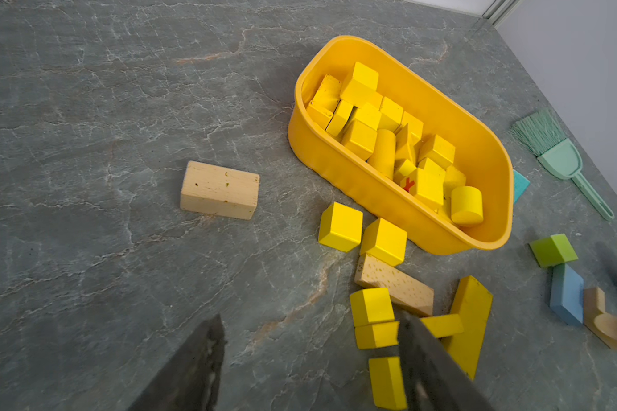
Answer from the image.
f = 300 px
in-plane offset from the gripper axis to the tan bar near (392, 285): 8.1 cm to the right, 12.6 cm down
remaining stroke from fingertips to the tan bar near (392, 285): 13.6 cm
